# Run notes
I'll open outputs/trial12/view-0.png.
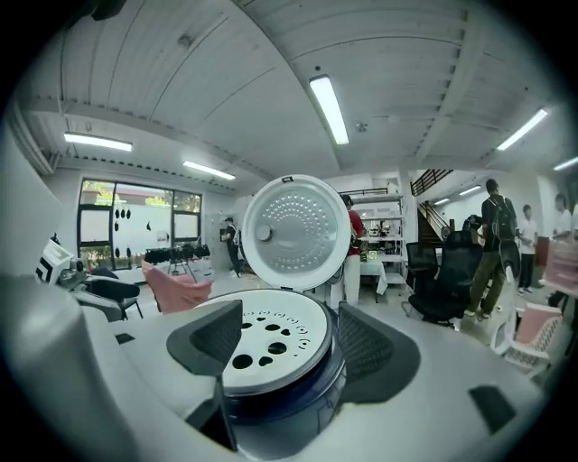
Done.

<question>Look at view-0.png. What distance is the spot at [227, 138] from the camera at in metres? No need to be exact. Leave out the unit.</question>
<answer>2.0</answer>
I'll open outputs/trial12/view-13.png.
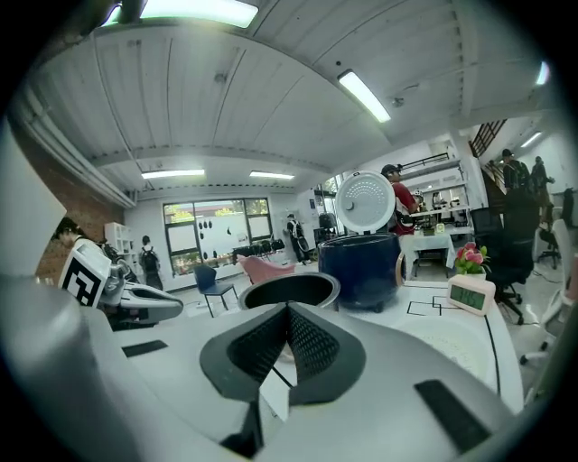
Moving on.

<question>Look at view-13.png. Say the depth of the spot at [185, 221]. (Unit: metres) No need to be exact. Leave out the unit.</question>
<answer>3.3</answer>
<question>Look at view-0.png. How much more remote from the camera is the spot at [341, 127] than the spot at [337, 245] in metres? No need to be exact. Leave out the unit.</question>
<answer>1.2</answer>
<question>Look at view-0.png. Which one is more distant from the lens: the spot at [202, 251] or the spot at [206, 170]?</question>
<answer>spot at [202, 251]</answer>
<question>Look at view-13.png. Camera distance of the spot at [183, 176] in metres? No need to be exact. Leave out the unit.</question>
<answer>2.6</answer>
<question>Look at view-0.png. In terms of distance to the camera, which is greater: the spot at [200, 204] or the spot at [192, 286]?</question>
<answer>spot at [200, 204]</answer>
